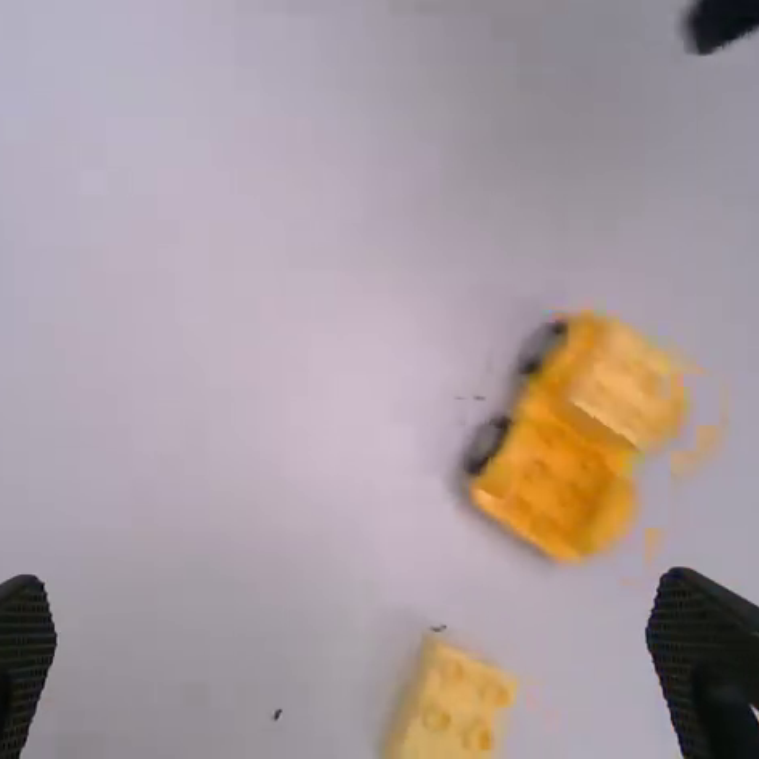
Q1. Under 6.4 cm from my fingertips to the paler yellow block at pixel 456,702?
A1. No.

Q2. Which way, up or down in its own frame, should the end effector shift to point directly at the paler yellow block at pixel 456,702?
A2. Down.

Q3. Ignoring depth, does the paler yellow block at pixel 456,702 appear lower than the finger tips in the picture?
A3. Yes.

